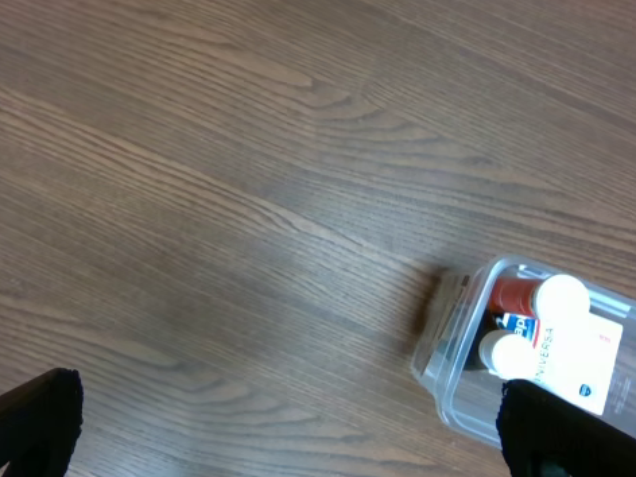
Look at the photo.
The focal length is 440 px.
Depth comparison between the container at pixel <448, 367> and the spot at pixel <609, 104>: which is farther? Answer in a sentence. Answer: The spot at pixel <609, 104> is the more distant one.
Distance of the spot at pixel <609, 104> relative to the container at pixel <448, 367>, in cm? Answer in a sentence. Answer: The distance is about 32.2 centimetres.
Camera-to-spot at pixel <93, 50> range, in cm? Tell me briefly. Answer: Depth: 37.8 centimetres.
